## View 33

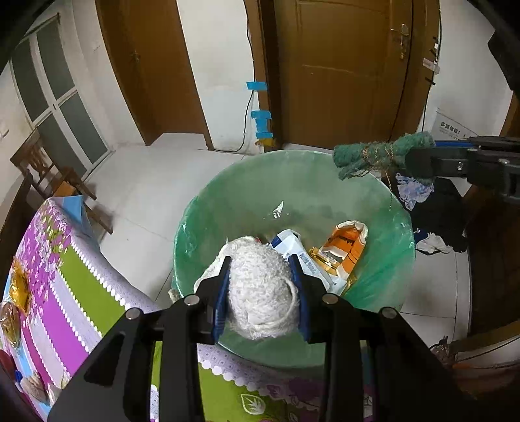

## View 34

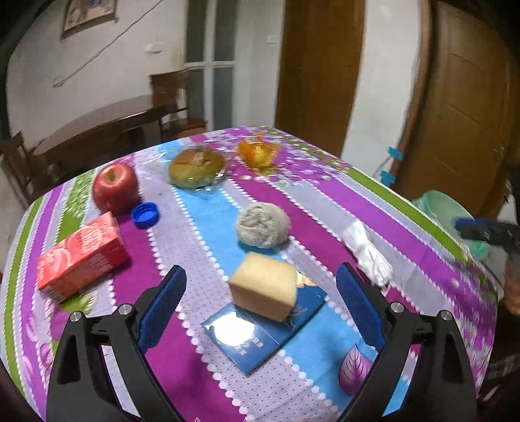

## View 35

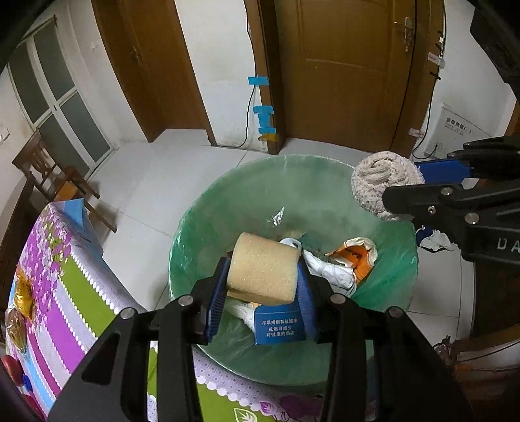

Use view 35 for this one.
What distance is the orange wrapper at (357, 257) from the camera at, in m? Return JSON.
{"value_m": 0.25}
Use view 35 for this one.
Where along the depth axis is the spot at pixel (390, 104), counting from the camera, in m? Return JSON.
{"value_m": 0.91}
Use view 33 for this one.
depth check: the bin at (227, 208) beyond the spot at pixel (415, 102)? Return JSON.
{"value": false}
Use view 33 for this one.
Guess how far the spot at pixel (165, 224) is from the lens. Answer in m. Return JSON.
{"value_m": 1.15}
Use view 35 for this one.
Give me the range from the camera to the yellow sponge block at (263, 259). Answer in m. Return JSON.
{"value_m": 0.11}
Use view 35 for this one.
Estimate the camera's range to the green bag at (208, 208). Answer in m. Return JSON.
{"value_m": 0.23}
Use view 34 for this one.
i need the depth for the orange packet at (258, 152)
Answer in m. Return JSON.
{"value_m": 0.35}
